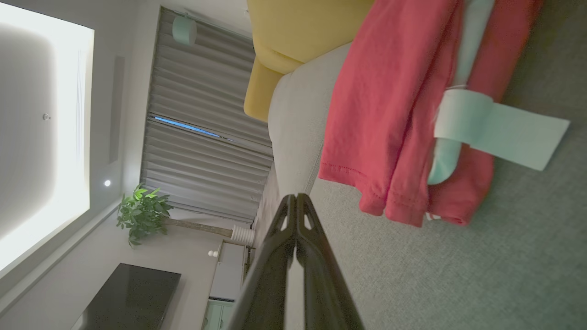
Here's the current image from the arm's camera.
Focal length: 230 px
nearer of the spot at pixel (x=268, y=65) and the spot at pixel (x=395, y=283) - The spot at pixel (x=395, y=283)
distance from camera to the spot at pixel (x=212, y=295) - 8ft
closer one (the spot at pixel (x=126, y=206), the spot at pixel (x=486, y=24)) - The spot at pixel (x=486, y=24)
the spot at pixel (x=214, y=312) depth - 7ft
real distance the spot at pixel (x=126, y=206) to the spot at pixel (x=504, y=306) - 12ft
